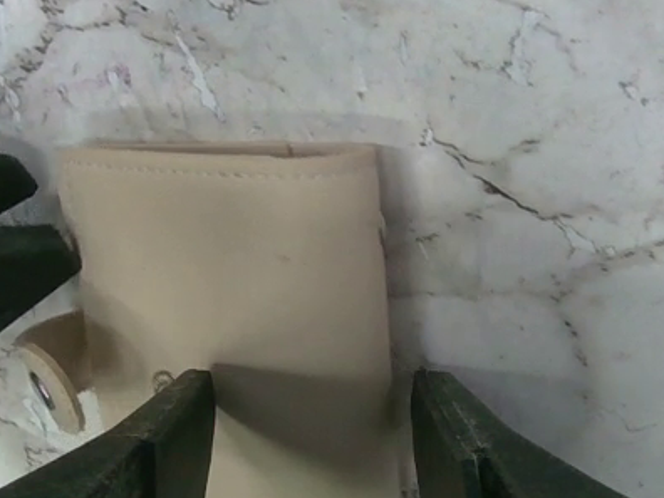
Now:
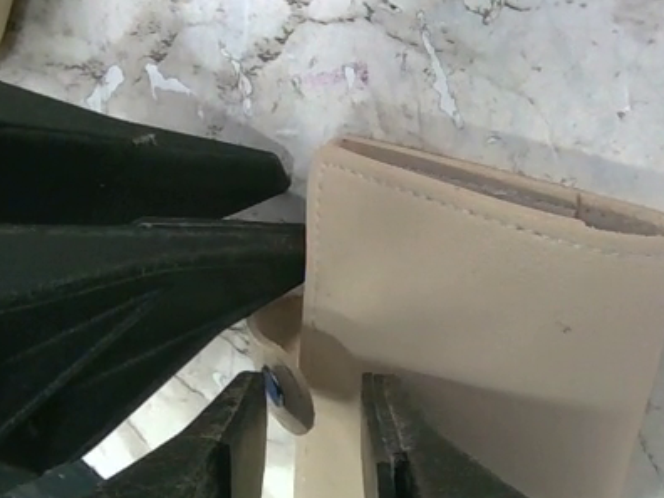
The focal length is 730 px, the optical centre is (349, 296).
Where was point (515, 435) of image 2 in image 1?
[306, 407]
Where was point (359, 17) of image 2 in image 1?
[114, 21]
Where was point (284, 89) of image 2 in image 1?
[51, 99]
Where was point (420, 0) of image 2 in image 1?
[168, 1]
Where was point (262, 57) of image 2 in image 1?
[25, 68]
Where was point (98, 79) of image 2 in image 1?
out of view
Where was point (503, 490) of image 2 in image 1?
on the gripper
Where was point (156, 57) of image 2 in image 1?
out of view
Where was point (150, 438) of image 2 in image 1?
out of view
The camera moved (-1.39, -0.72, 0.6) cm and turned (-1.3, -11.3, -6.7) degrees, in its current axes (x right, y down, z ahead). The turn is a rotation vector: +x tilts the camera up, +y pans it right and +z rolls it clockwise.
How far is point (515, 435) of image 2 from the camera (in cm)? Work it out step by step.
Match in image 1: (306, 407)
Lens distortion: small
Without the rotation = (306, 407) rotated by (1.3, 11.3, 6.7) degrees = (438, 393)
Parallax in x = 438 - 515 = -77 px
Pixels from centre = 438 - 349 = 89 px
Depth = (focal length * move right - pixels from centre * move ahead) / parallax = (730 * (-1.39) - 89 * 0.6) / (-77) = (-1014.7 - 53.4) / (-77) = -1068.1 / (-77) = 13.9 cm
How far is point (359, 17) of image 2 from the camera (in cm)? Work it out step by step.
Match in image 1: (114, 21)
Lens distortion: small
Without the rotation = (114, 21) rotated by (1.3, 11.3, 6.7) degrees = (297, -4)
Parallax in x = 297 - 359 = -62 px
Pixels from centre = 297 - 349 = -52 px
Depth = (focal length * move right - pixels from centre * move ahead) / parallax = (730 * (-1.39) - (-52) * 0.6) / (-62) = (-1014.7 - (-31.2)) / (-62) = -983.5 / (-62) = 15.9 cm
